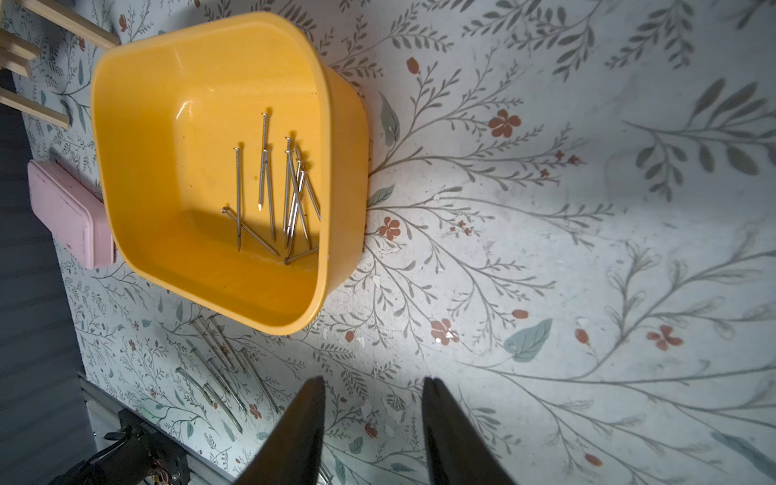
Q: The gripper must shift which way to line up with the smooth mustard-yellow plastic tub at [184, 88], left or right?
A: left
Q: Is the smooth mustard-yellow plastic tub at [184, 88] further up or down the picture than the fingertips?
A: up
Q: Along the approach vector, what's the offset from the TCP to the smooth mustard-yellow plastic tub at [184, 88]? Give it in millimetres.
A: 212
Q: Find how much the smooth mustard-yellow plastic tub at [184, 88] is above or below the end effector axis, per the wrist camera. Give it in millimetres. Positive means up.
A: +91
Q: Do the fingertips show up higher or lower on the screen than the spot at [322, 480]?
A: higher
